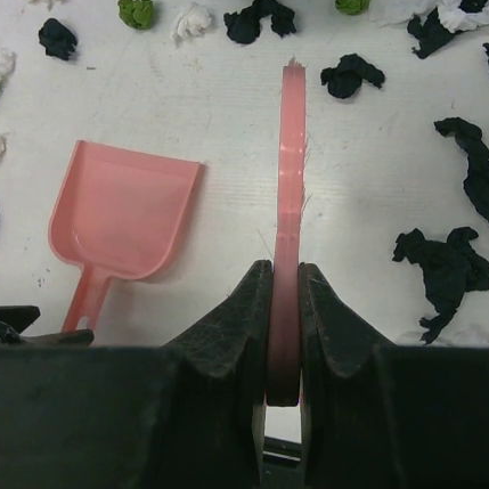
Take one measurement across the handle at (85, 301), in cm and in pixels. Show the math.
Physical size ≈ 2.9 cm
Edge pixels: (74, 297), (102, 307)
Apparent size = √((102 − 74)² + (307 − 297)²) = 30 px
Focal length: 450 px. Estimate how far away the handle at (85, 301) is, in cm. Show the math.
Distance = focal length × physical size / apparent size = 450 × 2.9 / 30 = 43.5 cm
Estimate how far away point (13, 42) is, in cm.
51.4
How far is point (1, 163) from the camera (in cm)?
50.3
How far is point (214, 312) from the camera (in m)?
0.10
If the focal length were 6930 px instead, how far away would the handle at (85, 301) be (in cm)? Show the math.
Distance = focal length × physical size / apparent size = 6930 × 2.9 / 30 = 669.9 cm
